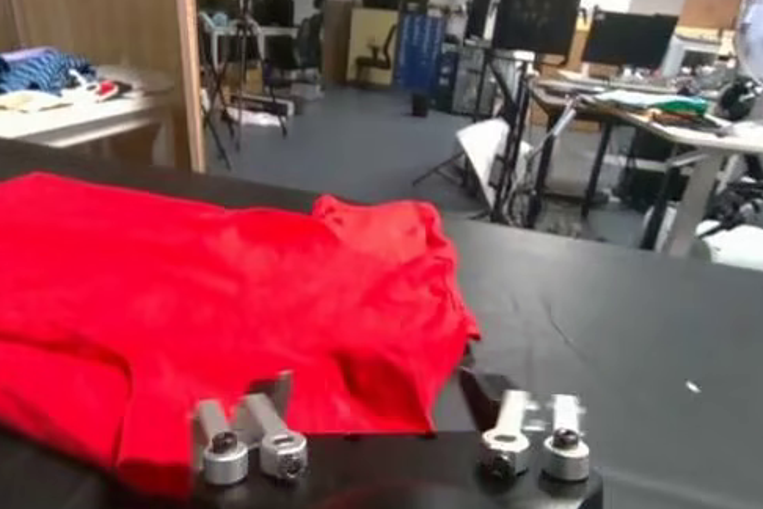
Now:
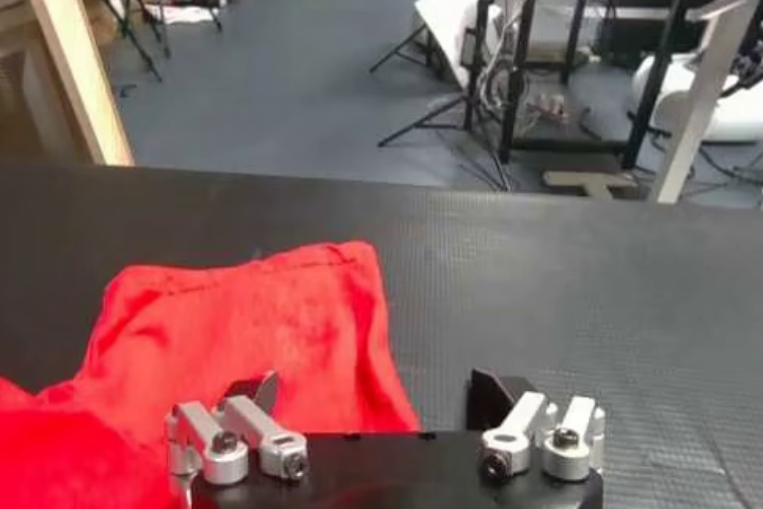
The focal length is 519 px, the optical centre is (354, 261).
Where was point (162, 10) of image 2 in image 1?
[240, 112]
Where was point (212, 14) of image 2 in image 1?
[280, 121]
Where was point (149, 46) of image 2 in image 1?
[224, 139]
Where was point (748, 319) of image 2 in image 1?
[592, 282]
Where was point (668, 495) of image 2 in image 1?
[521, 321]
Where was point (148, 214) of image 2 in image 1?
[276, 204]
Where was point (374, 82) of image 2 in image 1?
[415, 193]
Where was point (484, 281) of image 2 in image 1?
[457, 252]
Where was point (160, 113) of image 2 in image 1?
hidden
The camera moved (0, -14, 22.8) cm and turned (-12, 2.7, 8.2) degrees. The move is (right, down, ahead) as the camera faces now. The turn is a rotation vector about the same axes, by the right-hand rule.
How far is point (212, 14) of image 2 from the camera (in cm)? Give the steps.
In image 1: (280, 121)
Lens distortion: small
With the camera's turn undone = (280, 121) rotated by (12, -2.7, -8.2) degrees = (218, 9)
Disparity in x = 218 - 212 = 6 px, too small to triangulate
Depth ≈ 397.9 cm
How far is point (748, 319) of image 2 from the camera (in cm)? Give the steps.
In image 1: (592, 282)
Lens distortion: small
With the camera's turn undone = (592, 282) rotated by (12, -2.7, -8.2) degrees = (560, 141)
Disparity in x = 560 - 748 = -188 px
Pixels from centre = 560 - 354 = 206 px
Depth = (focal length * move right - pixels from centre * move ahead) / disparity = (519 * 0 - 206 * 22.8) / (-188) = (0 - 4696.8) / (-188) = -4696.8 / (-188) = 25.0 cm
